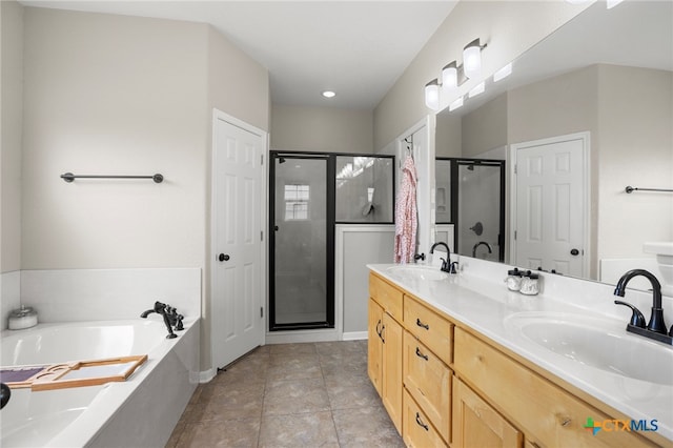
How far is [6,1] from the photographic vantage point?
200 cm

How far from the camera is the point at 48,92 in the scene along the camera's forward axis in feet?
7.08

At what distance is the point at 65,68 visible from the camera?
2.18 m

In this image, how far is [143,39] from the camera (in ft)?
7.37

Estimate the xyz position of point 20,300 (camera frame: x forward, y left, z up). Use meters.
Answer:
(2.14, 2.27, -0.55)

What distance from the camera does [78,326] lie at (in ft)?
6.77

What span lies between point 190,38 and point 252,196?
4.32 ft

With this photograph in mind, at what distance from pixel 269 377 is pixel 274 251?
1197mm

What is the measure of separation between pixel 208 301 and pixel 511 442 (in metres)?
2.14

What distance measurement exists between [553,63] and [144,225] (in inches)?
106

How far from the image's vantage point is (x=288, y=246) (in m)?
3.17

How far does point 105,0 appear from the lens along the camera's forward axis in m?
2.07

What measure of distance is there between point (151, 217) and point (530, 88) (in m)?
2.55

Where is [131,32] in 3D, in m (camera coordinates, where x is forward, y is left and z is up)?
(2.24, 1.54, 1.44)

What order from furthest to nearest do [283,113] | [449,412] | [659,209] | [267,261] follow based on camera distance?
1. [283,113]
2. [267,261]
3. [449,412]
4. [659,209]

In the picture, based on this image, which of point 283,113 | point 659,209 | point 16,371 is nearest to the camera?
point 659,209

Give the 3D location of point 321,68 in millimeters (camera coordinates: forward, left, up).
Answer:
(2992, 153, 1561)

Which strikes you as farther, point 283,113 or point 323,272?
point 283,113

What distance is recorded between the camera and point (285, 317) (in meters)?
3.16

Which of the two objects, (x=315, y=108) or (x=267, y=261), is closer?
(x=267, y=261)

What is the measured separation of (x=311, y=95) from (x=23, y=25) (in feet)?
8.10

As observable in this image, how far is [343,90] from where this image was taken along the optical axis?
351 centimetres

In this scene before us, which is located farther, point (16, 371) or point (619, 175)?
point (16, 371)
